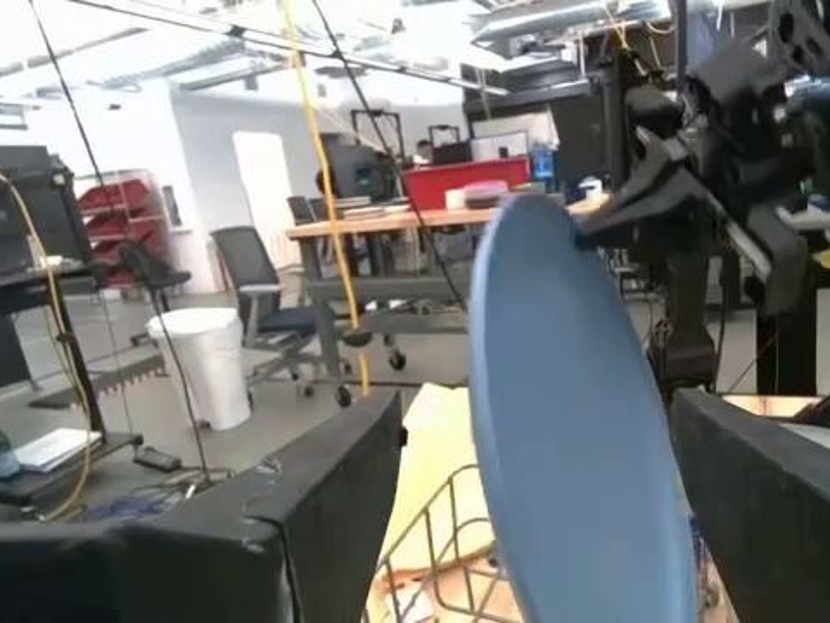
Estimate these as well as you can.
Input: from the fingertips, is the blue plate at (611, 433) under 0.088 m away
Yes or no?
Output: no
